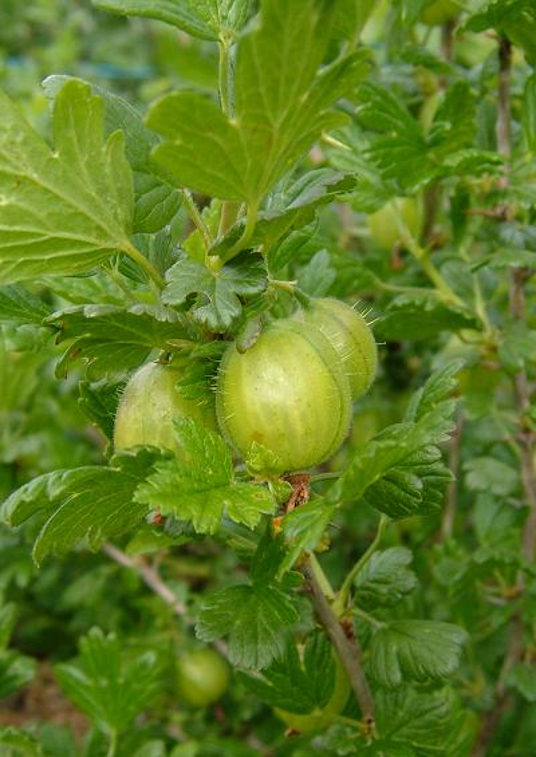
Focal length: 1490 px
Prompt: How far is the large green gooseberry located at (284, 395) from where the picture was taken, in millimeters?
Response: 212

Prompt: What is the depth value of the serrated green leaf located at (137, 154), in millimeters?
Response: 220

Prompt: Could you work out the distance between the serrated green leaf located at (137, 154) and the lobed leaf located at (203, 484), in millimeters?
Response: 51

